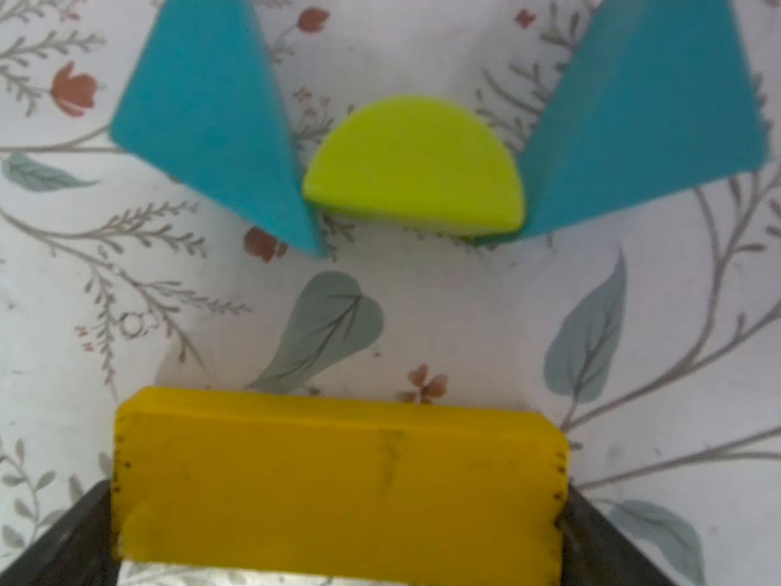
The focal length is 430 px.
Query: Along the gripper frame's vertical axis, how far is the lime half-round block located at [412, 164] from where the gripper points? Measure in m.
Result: 0.070 m up
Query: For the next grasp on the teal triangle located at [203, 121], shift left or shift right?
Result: Left
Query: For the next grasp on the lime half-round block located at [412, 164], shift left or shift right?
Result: Right
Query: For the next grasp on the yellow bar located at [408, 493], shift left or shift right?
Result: Right
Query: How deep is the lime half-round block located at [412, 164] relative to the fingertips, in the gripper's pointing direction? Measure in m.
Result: 0.006 m
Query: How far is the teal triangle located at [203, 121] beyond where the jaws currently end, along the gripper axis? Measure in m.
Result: 0.011 m
